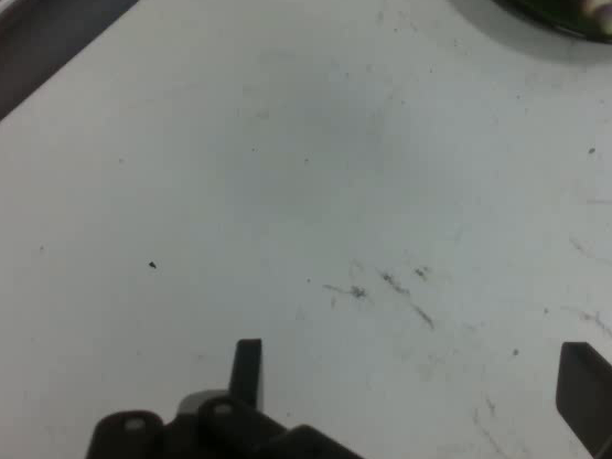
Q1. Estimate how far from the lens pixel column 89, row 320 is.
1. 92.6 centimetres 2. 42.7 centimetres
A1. 2

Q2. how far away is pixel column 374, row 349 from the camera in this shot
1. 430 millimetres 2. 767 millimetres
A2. 1

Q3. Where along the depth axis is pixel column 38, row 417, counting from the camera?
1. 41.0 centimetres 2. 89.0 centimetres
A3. 1

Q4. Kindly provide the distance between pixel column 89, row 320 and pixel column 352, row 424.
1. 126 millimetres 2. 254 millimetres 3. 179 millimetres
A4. 3

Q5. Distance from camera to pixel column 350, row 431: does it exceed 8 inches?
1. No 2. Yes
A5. 2

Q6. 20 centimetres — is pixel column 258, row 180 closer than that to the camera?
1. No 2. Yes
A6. 1

